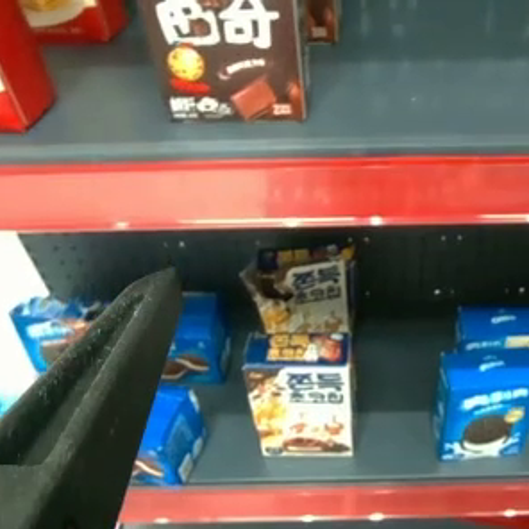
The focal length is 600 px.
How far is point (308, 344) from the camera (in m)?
0.60
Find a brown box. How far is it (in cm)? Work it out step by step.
Position in the image: (227, 47)
Edges: (154, 60), (304, 60)
Apparent size = 304 - 154 = 150 px
Real size: about 8.9 cm
Depth = focal length * real size / apparent size = 600 * 8.9 / 150 = 35.6 cm
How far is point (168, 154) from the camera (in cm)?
36.0
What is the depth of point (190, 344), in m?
0.71
